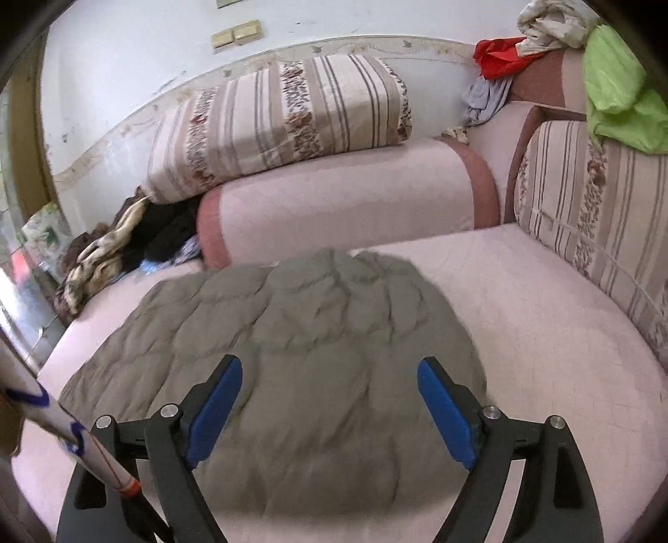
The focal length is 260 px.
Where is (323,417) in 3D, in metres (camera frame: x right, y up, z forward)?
(-0.005, -0.092, 0.165)

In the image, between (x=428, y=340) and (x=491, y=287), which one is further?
(x=491, y=287)

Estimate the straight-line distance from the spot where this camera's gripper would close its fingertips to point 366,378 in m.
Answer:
0.075

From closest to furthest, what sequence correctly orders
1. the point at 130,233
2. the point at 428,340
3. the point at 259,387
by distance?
the point at 259,387, the point at 428,340, the point at 130,233

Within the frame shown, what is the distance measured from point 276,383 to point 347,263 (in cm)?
18.2

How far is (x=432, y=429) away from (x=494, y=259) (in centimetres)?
42.4

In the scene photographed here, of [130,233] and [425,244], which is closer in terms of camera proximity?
[425,244]

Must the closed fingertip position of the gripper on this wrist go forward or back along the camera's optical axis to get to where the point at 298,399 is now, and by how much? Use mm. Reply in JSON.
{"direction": "forward", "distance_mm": 49}

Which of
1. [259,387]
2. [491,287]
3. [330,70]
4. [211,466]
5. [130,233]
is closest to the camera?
[211,466]

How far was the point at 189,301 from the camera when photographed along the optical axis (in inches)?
11.54

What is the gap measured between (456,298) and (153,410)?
1.386 ft

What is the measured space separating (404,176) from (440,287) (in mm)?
293

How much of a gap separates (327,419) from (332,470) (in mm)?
38

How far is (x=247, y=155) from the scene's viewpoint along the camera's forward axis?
54.9cm

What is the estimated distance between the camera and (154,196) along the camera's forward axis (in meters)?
0.593

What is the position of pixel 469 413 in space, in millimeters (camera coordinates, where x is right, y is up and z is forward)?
(47, -42, 69)

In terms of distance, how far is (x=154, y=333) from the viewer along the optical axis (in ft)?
0.792

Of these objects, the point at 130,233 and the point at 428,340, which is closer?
the point at 428,340

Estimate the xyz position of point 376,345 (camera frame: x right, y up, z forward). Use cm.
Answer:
(4.1, -5.1, 22.2)

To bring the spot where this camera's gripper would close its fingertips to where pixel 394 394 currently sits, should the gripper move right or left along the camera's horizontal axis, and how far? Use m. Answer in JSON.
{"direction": "right", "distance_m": 0.047}

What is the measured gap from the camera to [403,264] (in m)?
0.351

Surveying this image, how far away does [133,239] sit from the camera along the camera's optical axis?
674 millimetres

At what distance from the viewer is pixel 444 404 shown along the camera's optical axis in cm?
8.2

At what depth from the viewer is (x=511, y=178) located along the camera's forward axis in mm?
509

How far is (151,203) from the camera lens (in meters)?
0.672

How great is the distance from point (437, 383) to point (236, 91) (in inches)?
31.62

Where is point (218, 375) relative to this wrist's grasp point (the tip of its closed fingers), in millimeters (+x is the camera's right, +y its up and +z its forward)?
(-46, 1, -37)
